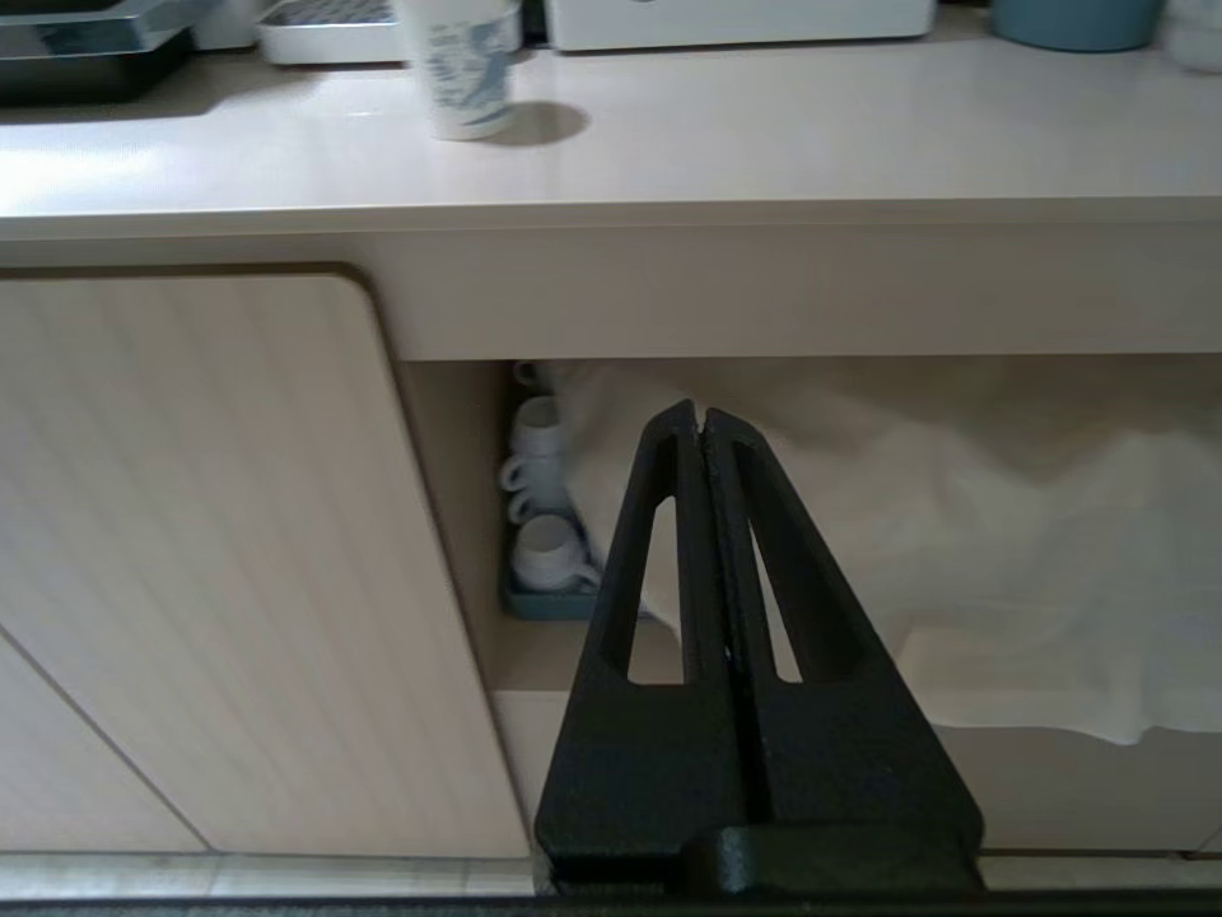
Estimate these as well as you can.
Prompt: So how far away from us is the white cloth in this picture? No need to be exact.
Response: 705 millimeters

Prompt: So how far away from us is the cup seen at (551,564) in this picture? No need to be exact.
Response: 796 millimeters

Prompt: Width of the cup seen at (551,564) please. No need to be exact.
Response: 75 millimeters

